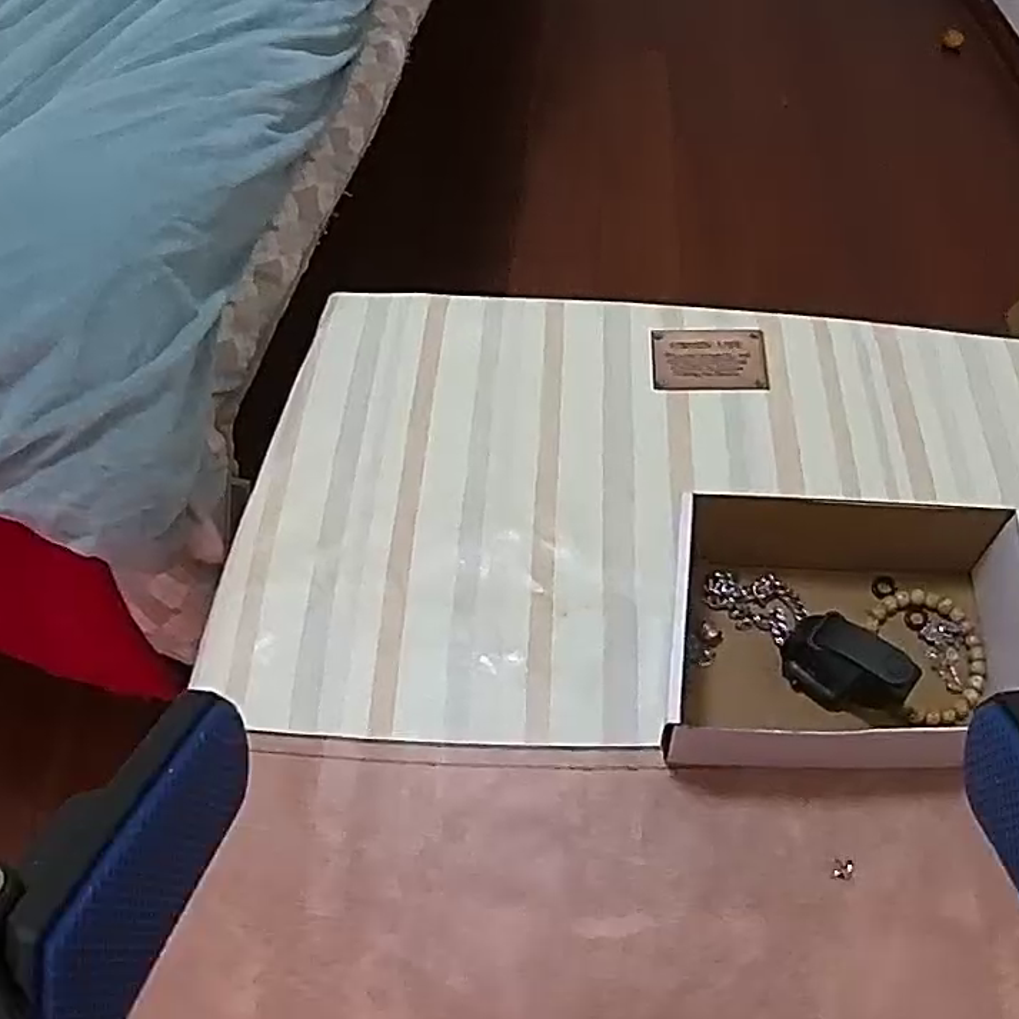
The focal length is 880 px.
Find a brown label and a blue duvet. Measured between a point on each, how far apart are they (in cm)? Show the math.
Brown label: pixel (685, 358), depth ≈ 57.5 cm
Blue duvet: pixel (82, 9), depth ≈ 69.1 cm
Gap across the image ≈ 68.9 cm
Depth gap = 69.1 - 57.5 = 11.6 cm
Straight-line distance = √(gap across the image² + depth gap²) = √(68.9² + 11.6²) = 69.9 cm
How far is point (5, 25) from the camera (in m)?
0.75
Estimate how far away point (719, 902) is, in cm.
37.9
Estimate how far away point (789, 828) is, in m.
0.40
